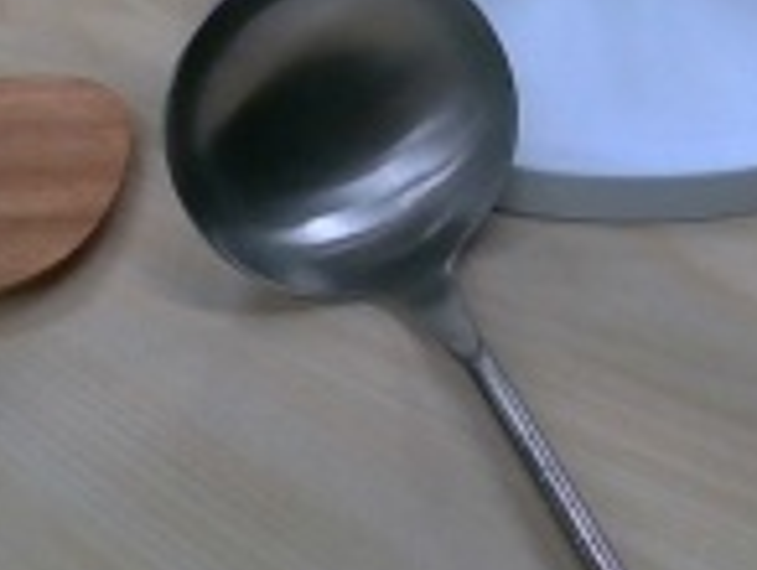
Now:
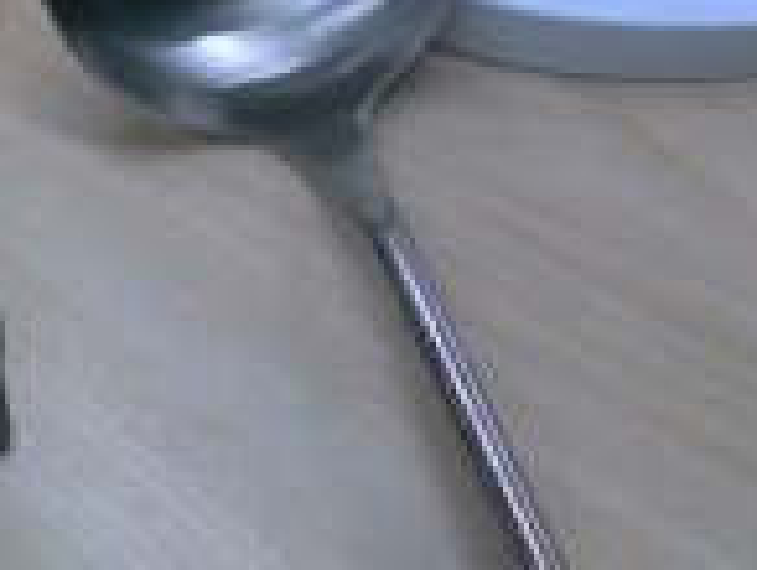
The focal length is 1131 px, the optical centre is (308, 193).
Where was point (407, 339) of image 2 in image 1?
[505, 451]
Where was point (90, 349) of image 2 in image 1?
[248, 482]
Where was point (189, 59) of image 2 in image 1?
[301, 238]
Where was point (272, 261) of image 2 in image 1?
[387, 398]
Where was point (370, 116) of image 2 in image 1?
[454, 269]
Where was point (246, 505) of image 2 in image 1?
out of view
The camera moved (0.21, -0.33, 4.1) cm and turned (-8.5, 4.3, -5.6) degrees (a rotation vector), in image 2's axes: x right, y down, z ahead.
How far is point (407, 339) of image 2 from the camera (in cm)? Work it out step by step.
Match in image 1: (505, 451)
Lens distortion: small
With the camera's turn undone = (505, 451) rotated by (8.5, -4.3, 5.6) degrees = (398, 291)
Parallax in y = 291 - 339 = -48 px
Pixels from centre = 291 - 193 = 98 px
Depth = (focal length × move down - pixels from centre × move ahead) / parallax = (1131 × (-0.33) - 98 × 4.1) / (-48) = (-373.23 - 401.8) / (-48) = -775.03 / (-48) = 16.1 cm
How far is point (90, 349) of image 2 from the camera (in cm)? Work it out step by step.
Match in image 1: (248, 482)
Lens distortion: small
With the camera's turn undone = (248, 482) rotated by (8.5, -4.3, 5.6) degrees = (146, 299)
Parallax in x = 146 - 90 = 56 px
Pixels from centre = 146 - 308 = -162 px
Depth = (focal length × move right - pixels from centre × move ahead) / parallax = (1131 × 0.21 - (-162) × 4.1) / 56 = (237.51 - (-664.2)) / 56 = 901.71 / 56 = 16.1 cm
